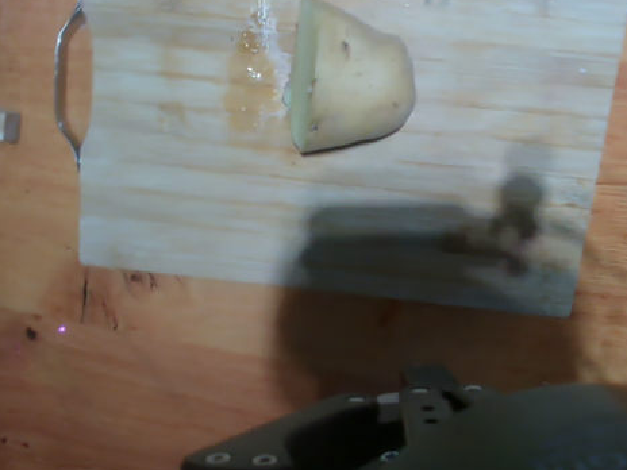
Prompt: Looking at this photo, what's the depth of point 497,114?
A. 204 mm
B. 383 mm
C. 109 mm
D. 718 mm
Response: B

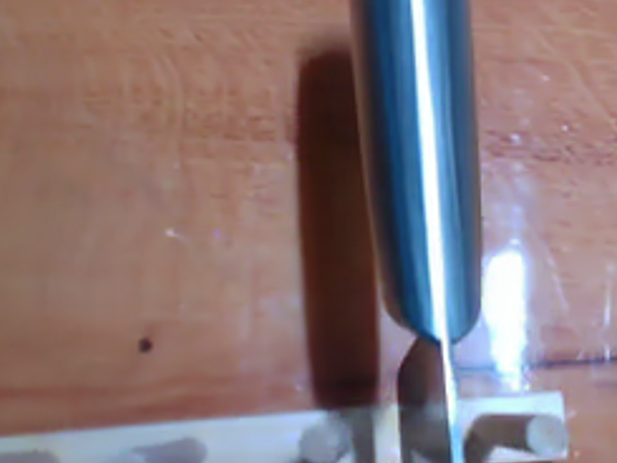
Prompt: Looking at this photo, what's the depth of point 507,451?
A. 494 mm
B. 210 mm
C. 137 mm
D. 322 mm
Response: D

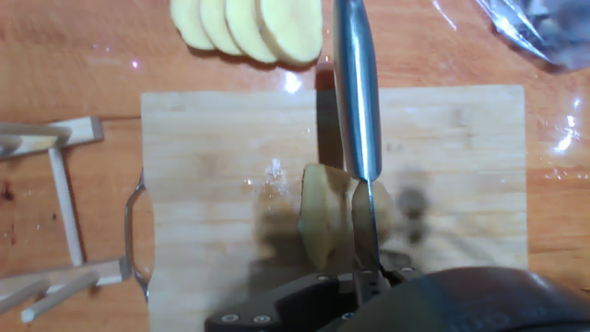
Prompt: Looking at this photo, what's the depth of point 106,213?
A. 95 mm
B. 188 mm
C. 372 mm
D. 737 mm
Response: C

